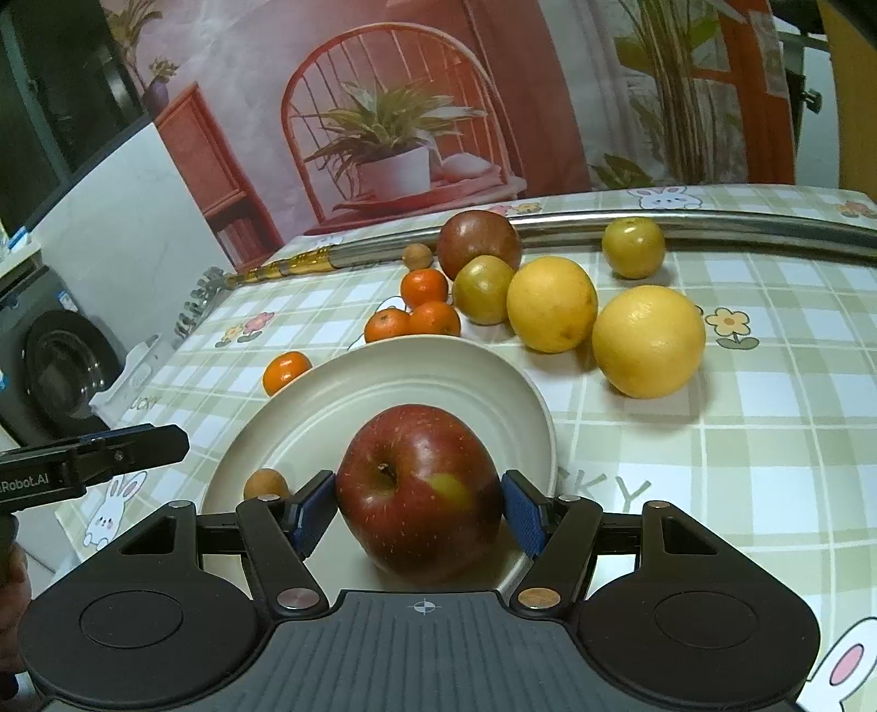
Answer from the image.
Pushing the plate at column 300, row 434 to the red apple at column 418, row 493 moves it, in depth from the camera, closer
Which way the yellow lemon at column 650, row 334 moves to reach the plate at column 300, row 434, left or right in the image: left.
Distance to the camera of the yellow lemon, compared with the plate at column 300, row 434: closer.
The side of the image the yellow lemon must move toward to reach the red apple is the left.
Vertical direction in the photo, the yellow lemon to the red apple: down.
